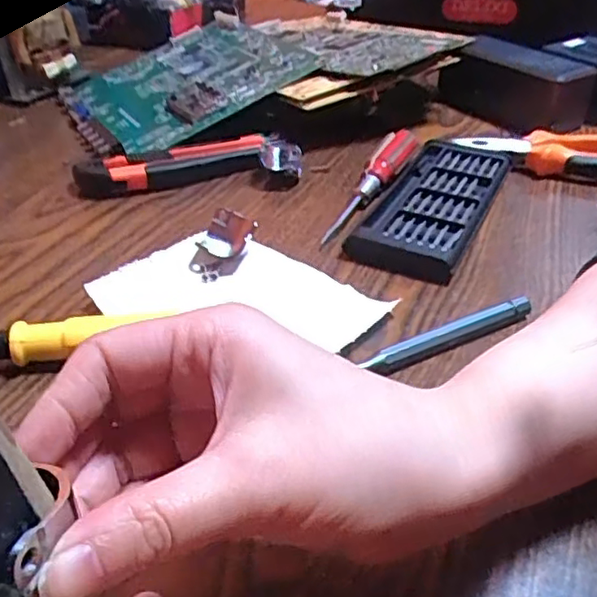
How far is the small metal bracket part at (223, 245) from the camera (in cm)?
36.7
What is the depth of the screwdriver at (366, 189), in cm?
43.9
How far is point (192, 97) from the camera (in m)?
0.579
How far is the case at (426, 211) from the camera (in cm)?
41.7
